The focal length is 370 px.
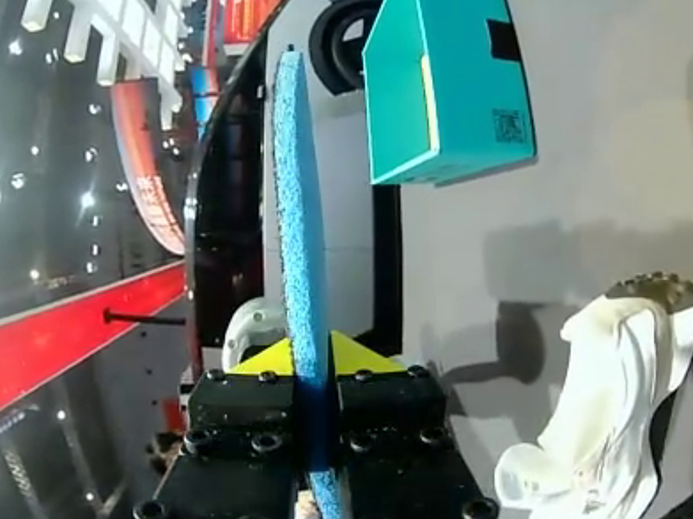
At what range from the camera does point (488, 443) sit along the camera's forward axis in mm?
556

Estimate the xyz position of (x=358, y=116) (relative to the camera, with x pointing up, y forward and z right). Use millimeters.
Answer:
(1071, 2678, 103)

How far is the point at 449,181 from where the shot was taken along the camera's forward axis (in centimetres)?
70.3

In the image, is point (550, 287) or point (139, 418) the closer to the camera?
point (550, 287)

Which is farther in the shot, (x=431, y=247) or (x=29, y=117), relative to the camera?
(x=29, y=117)

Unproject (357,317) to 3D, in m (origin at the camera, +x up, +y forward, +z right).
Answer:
(-0.452, 2.884, 0.084)

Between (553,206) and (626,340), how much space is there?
0.776 feet

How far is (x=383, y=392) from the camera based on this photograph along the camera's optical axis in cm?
8.6

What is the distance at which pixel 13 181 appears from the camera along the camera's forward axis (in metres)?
3.68

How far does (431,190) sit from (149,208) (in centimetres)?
605.9

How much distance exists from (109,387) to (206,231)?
5.11 meters

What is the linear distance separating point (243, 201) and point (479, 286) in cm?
230.6

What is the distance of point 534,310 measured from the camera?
1.480 feet

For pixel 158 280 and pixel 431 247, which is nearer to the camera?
pixel 431 247

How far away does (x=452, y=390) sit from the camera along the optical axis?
72.5cm

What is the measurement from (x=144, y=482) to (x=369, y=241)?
7167mm

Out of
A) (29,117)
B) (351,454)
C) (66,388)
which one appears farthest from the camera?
(66,388)

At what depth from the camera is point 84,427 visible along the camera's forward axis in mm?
4972

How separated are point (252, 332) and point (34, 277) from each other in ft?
19.49

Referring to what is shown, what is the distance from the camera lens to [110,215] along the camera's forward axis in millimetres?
5684

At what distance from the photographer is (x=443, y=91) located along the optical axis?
389mm

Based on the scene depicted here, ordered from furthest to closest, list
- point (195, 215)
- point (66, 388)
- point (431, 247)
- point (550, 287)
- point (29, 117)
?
1. point (66, 388)
2. point (29, 117)
3. point (195, 215)
4. point (431, 247)
5. point (550, 287)

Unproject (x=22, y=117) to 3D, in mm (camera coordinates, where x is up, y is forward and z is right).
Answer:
(1842, 3637, -4690)
